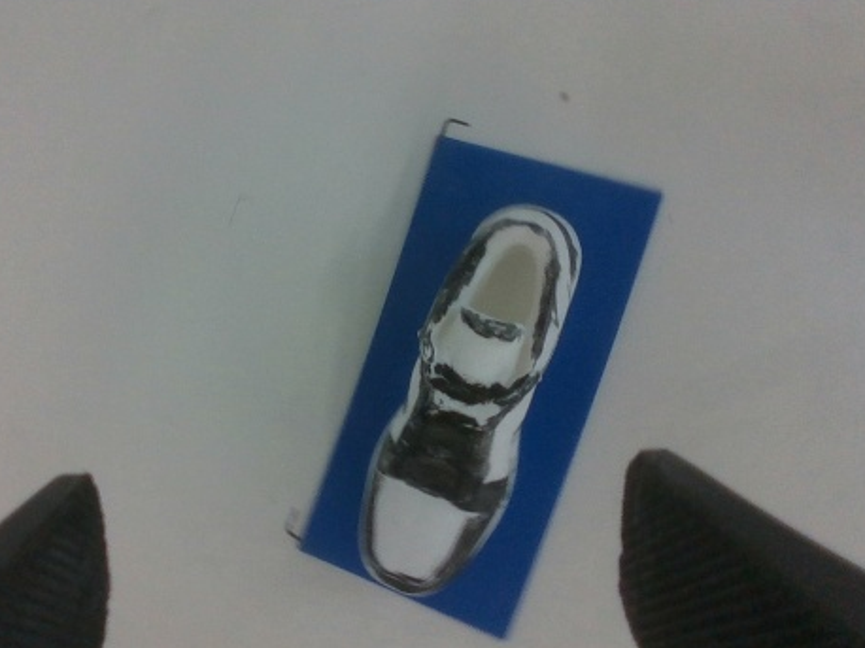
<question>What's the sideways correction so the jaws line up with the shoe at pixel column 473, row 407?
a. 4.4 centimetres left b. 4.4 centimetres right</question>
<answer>b</answer>
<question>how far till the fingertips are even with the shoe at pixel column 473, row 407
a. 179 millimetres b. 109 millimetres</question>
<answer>a</answer>
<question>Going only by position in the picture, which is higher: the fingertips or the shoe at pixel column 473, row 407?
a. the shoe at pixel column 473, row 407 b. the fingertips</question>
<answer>a</answer>
